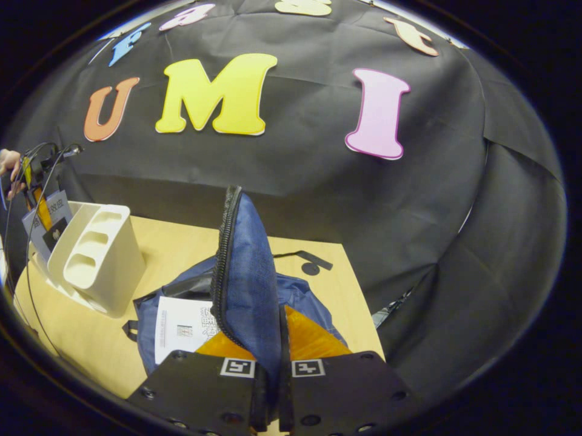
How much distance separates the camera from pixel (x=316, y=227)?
Roughly 698 millimetres
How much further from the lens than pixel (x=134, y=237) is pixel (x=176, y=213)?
Roughly 263 millimetres
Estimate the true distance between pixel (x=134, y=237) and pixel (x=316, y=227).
Roughly 573 millimetres
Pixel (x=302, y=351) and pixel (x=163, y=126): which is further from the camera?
Pixel (x=163, y=126)
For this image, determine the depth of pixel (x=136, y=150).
Roughly 510 millimetres
